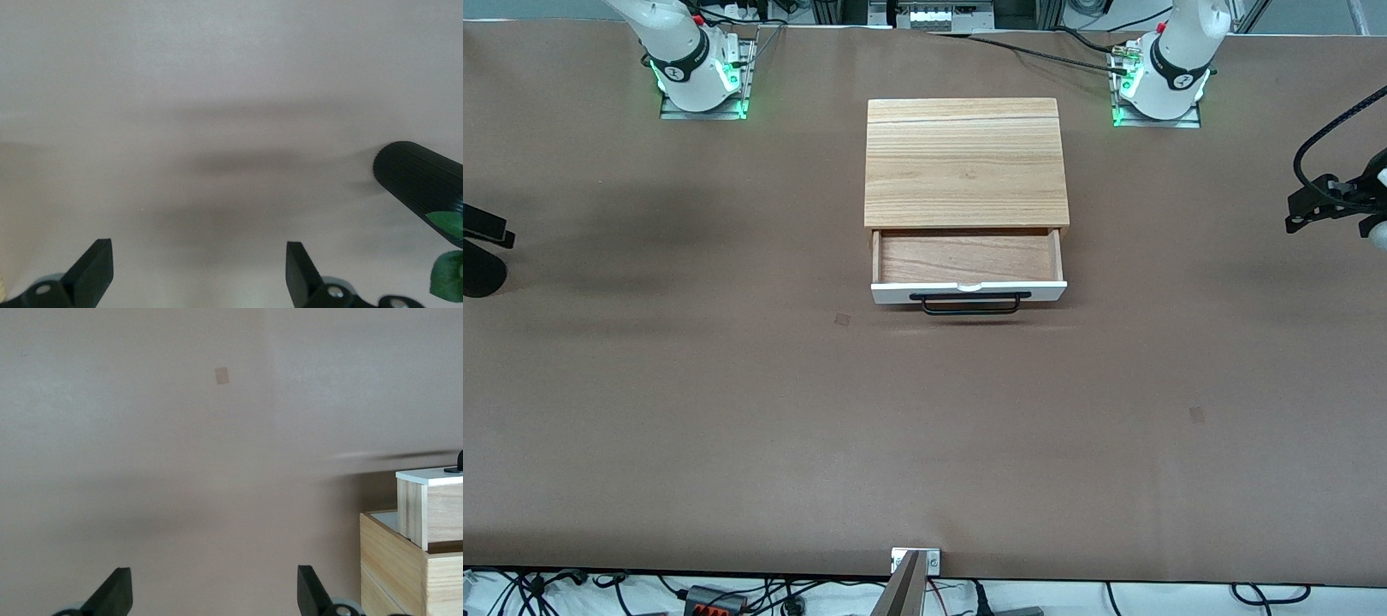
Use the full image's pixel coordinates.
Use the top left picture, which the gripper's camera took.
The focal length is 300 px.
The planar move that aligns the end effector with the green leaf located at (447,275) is 24.6 centimeters to the right and 9.7 centimeters down.
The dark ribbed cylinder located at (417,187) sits 37.4 centimeters from the gripper's fingertips.
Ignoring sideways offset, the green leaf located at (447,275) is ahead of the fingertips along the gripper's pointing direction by 12.6 centimeters.
